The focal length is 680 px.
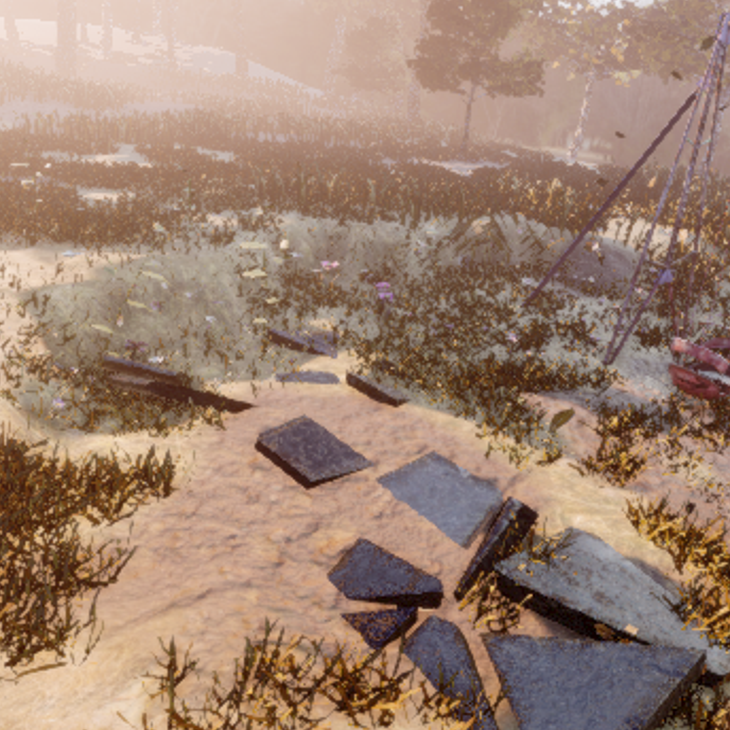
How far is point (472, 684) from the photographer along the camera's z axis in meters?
5.19

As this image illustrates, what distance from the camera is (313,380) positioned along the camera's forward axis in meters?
11.4

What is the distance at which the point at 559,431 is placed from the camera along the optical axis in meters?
10.1

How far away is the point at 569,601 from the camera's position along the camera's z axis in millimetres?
6142

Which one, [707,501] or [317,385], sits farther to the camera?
[317,385]

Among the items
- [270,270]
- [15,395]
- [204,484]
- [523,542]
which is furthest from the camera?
[270,270]

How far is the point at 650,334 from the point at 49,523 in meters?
11.6

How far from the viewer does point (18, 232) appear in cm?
1434

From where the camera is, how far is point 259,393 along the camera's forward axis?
10851 millimetres

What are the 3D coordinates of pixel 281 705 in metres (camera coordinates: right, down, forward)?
(-0.59, 2.54, 5.00)

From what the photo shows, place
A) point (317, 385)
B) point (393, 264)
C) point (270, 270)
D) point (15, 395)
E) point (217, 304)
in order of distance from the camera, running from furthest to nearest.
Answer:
point (393, 264), point (270, 270), point (217, 304), point (317, 385), point (15, 395)

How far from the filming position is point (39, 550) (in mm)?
6803

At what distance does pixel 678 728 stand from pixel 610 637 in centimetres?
94

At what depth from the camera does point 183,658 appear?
5438 millimetres

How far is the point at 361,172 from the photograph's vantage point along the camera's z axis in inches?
1064

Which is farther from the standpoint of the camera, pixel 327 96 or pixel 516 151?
pixel 327 96

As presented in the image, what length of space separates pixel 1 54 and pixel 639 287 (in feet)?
208

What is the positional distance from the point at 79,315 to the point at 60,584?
235 inches

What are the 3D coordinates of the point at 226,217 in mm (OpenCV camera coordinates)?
(-3331, -3627, 17955)

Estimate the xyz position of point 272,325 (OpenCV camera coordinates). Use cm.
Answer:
(-169, -71, 1365)

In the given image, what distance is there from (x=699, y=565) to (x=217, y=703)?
5070 millimetres

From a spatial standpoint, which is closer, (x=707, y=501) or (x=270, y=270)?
(x=707, y=501)

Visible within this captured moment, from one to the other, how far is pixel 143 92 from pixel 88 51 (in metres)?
32.4
